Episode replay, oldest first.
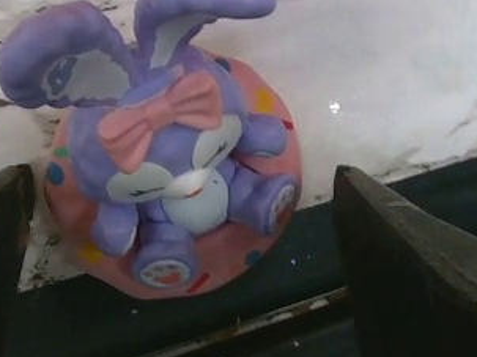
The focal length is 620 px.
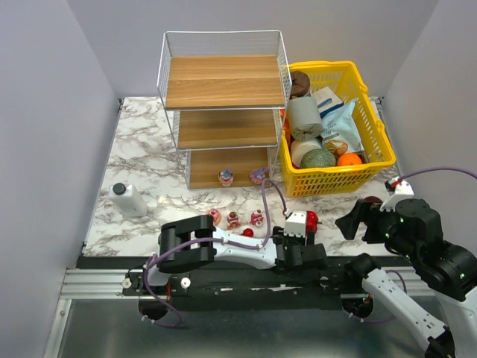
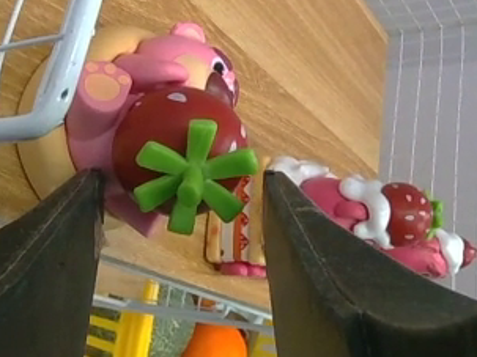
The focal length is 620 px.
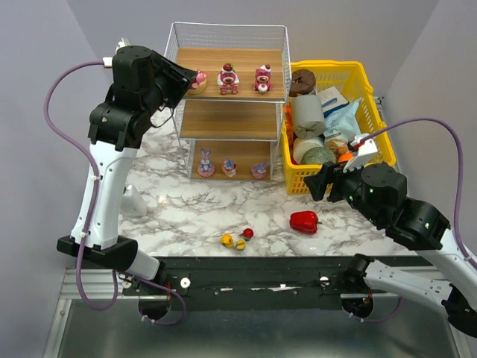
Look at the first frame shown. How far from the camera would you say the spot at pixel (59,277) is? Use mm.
162
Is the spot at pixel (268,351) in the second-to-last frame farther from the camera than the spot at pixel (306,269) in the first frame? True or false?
True.
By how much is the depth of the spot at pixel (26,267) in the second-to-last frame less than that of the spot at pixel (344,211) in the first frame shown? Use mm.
53
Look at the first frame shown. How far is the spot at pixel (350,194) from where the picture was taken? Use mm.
134
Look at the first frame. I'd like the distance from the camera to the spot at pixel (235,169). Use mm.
138
